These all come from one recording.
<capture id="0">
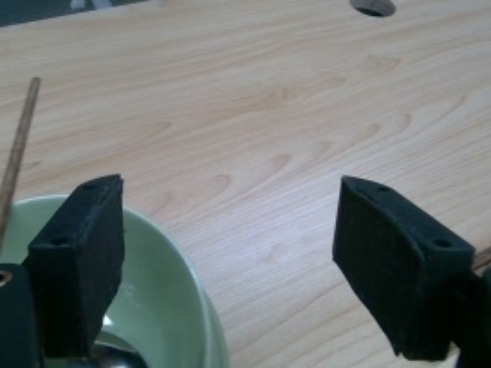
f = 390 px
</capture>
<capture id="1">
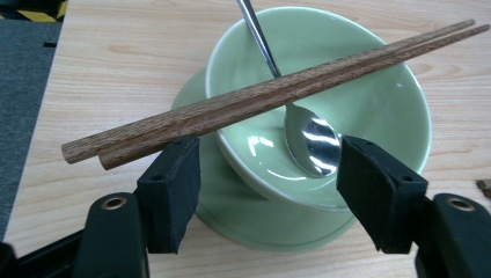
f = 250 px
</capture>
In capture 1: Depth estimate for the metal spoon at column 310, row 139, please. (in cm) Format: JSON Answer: {"result_cm": 15.7}
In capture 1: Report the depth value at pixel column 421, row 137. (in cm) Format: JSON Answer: {"result_cm": 13.1}
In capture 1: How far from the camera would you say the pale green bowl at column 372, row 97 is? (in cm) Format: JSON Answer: {"result_cm": 16.4}
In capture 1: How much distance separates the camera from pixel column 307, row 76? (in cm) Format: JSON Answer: {"result_cm": 13.4}
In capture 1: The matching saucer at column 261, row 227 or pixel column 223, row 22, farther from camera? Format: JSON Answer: {"result": "pixel column 223, row 22"}
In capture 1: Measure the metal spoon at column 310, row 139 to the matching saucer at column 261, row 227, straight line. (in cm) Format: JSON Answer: {"result_cm": 6.3}
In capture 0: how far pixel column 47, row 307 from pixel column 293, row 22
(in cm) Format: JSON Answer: {"result_cm": 39.2}
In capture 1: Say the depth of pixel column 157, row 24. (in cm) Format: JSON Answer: {"result_cm": 21.8}
